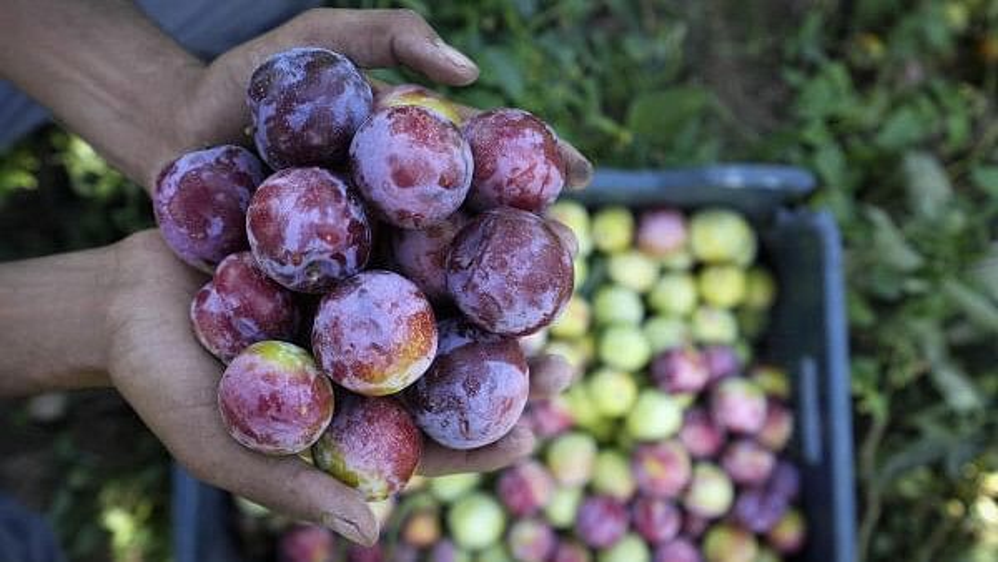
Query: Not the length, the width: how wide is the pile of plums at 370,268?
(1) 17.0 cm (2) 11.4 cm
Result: (1)
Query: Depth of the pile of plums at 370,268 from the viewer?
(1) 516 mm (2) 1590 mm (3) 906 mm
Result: (1)
